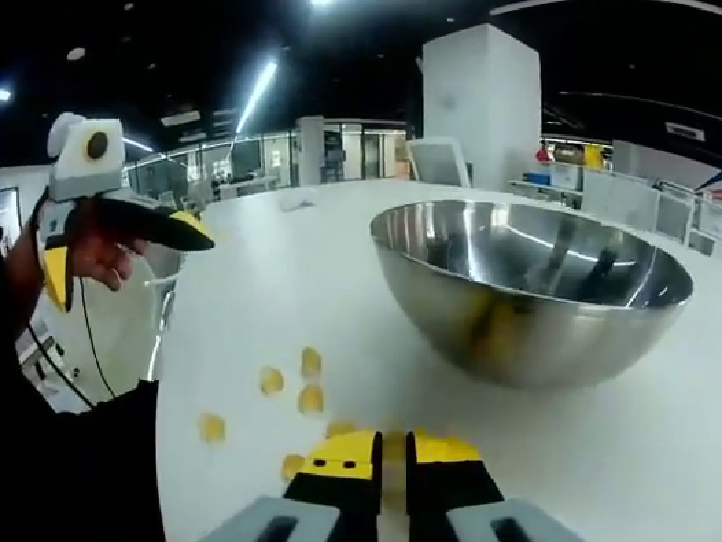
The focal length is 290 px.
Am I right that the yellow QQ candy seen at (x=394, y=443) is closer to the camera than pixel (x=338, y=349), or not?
Yes

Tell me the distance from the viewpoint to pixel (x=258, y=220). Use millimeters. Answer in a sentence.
The range from the camera to pixel (x=258, y=220) is 725 mm.

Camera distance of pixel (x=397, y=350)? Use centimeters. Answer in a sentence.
Pixel (x=397, y=350) is at a depth of 19.0 cm.

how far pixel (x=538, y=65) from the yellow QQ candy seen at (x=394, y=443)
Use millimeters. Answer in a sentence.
The distance of pixel (x=538, y=65) from the yellow QQ candy seen at (x=394, y=443) is about 4233 mm.

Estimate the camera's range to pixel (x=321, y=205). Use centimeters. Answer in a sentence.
The distance from the camera to pixel (x=321, y=205) is 87.2 cm.

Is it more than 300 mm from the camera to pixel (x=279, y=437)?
No

